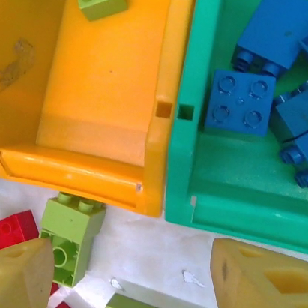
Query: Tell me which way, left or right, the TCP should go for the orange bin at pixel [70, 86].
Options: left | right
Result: left
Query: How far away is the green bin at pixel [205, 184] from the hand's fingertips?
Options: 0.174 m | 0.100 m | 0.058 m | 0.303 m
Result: 0.100 m
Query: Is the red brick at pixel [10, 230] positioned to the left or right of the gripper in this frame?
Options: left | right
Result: left
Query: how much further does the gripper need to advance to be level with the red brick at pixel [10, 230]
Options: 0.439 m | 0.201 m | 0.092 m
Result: 0.092 m
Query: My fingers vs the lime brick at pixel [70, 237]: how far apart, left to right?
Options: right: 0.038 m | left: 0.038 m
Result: left: 0.038 m
